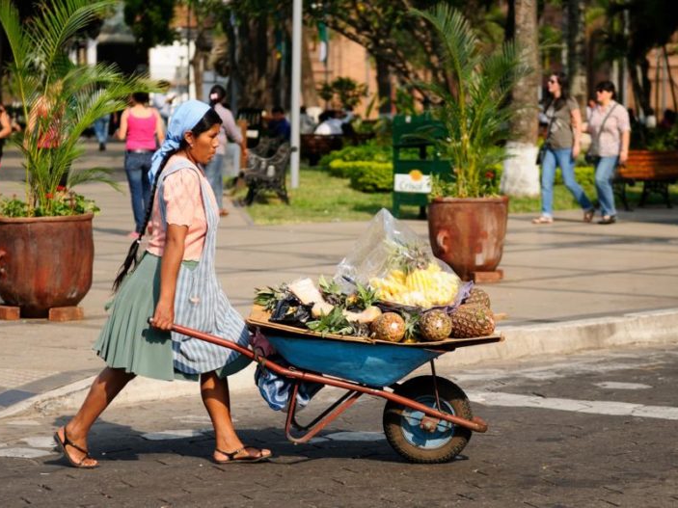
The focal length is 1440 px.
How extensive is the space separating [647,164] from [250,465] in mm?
14934

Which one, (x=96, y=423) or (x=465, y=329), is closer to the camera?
(x=465, y=329)

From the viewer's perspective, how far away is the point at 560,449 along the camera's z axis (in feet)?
22.2

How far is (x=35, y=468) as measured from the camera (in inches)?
255

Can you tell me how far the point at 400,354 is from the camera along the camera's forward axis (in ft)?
20.3

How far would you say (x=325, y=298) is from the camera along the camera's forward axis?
6430mm

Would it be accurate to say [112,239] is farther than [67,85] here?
Yes

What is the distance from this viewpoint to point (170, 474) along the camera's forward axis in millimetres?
6337

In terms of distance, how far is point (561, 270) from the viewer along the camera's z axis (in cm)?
1329

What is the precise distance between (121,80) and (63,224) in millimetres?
1099

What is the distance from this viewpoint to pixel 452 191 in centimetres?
1228

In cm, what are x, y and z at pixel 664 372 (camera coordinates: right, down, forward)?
(203, 74, 898)

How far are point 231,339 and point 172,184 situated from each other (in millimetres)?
744

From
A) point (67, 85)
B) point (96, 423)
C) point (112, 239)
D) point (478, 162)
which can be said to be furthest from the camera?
point (112, 239)

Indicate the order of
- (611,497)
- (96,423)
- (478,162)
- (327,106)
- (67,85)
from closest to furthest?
(611,497), (96,423), (67,85), (478,162), (327,106)

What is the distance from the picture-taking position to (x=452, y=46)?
12256 millimetres

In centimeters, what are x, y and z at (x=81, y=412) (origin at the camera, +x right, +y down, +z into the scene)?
(-116, 71, 650)

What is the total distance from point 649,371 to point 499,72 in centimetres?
379

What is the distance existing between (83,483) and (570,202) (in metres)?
15.2

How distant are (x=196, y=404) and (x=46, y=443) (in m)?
1.28

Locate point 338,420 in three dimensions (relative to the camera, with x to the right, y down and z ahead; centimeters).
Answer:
(-1, 87, 755)

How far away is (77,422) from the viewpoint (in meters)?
6.47
